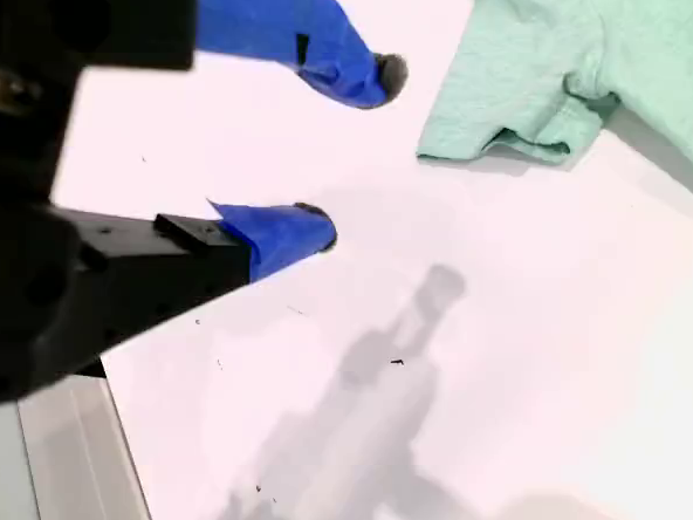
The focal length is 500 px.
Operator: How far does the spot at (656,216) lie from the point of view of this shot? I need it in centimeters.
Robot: 13.8
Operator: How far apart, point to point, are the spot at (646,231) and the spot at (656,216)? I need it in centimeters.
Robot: 0.5
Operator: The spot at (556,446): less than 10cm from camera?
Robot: no
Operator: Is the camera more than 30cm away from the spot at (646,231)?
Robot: no
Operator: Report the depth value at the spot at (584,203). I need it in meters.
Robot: 0.151
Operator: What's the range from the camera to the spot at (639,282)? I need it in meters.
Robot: 0.136
